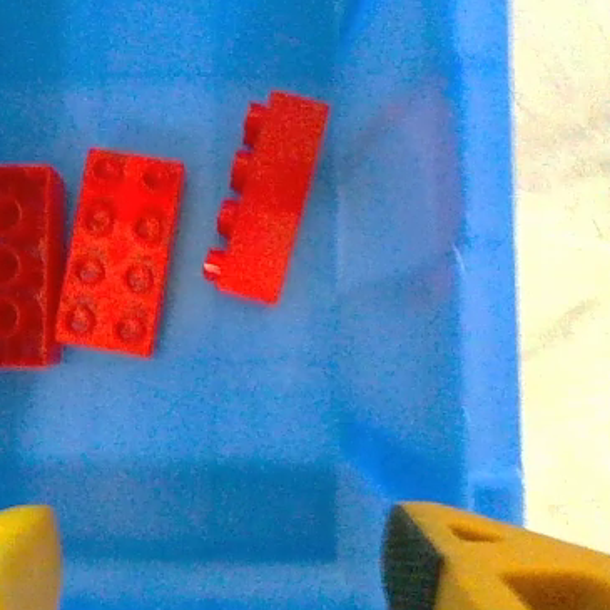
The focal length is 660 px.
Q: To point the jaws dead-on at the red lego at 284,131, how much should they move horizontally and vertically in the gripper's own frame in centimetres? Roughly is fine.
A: You'd go 2 cm right and 3 cm up.
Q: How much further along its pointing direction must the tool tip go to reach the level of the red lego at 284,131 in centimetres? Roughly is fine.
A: The red lego at 284,131: 14 cm.
